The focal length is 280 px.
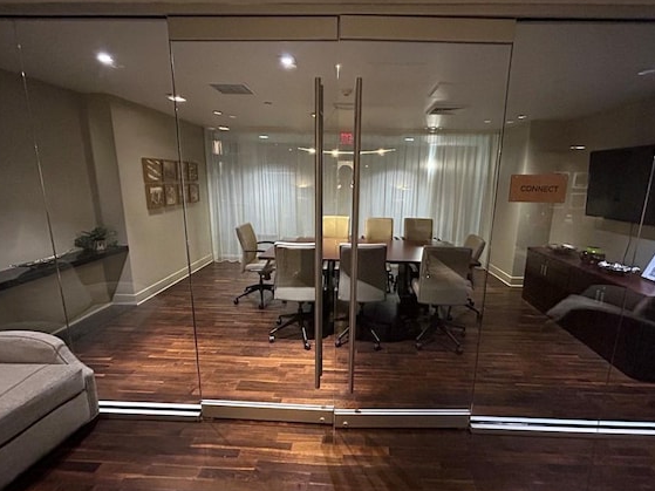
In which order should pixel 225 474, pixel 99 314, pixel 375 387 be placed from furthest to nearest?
pixel 99 314
pixel 375 387
pixel 225 474

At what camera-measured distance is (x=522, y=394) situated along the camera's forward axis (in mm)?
2158

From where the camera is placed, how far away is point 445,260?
8.33 feet

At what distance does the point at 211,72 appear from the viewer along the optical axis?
2374mm

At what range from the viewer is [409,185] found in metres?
3.17

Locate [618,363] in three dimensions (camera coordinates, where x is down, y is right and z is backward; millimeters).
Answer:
(1034, 2555, -2351)

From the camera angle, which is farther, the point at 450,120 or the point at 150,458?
the point at 450,120

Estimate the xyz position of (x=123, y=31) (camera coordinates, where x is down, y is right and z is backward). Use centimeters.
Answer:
(-142, -133, -193)

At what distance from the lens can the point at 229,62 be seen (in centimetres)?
219

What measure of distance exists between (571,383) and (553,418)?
0.52 m

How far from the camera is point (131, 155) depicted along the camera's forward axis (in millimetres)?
3531

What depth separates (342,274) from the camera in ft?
8.08

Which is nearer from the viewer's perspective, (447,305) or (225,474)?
(225,474)

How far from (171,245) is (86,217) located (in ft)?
3.26

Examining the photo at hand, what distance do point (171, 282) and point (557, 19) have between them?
470 cm

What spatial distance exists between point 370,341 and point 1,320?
127 inches

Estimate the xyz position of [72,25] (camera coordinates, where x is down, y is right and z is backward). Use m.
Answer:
(-1.40, -1.61, -1.88)

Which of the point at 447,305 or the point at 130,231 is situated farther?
the point at 130,231

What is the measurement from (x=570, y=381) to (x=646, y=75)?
2506 mm

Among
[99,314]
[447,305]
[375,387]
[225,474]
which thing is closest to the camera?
[225,474]

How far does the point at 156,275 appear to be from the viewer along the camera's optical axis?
3896 millimetres

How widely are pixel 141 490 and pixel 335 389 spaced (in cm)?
121

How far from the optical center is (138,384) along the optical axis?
236 centimetres
